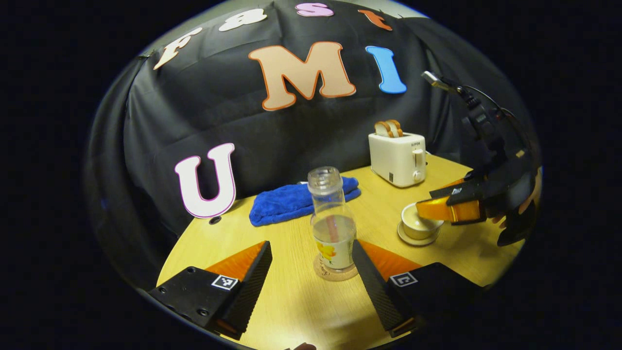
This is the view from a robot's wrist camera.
The teacup at (417, 225) appears at a camera distance of 19.8 cm.
As far as I can tell, the upright bottle at (333, 222) is 15.9 cm from the camera.
Going straight from the upright bottle at (333, 222) to the point at (435, 118) covers 75.2 cm.
Between the point at (435, 118) and the point at (298, 86), the one that comes first in depth is the point at (298, 86).
The z-distance from the camera to the point at (441, 210) is 14.8 cm.
The camera depth at the point at (196, 158) is 48.2 cm.
Looking through the camera, the point at (357, 205) is about 37.4 cm away.
Looking at the point at (411, 211) and the point at (290, 255), what sits nearer the lens is the point at (411, 211).
